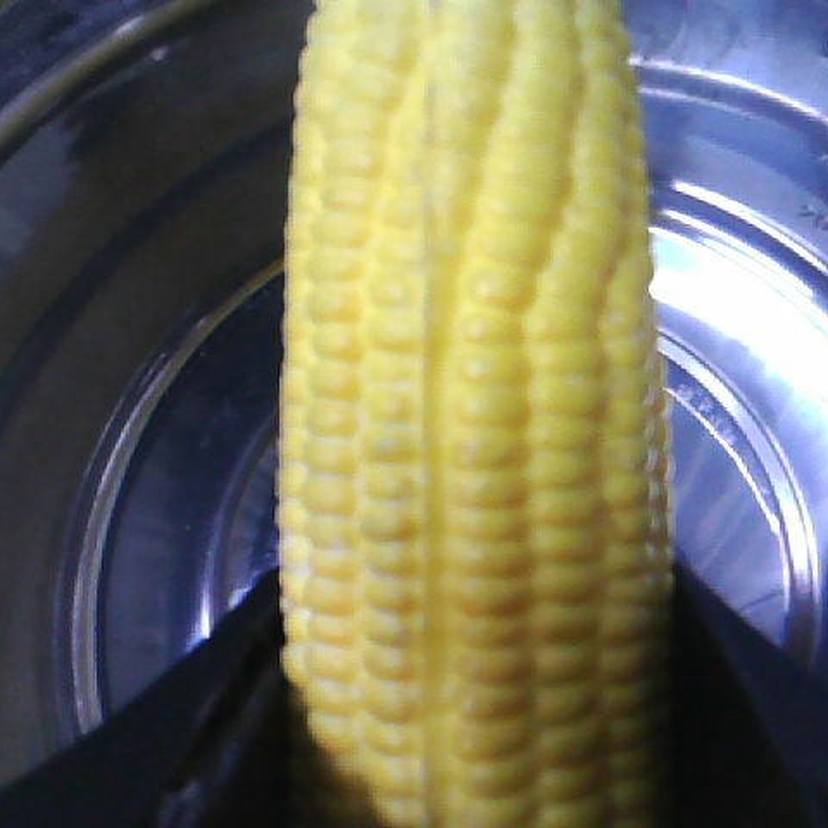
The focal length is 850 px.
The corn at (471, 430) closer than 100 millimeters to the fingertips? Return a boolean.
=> true
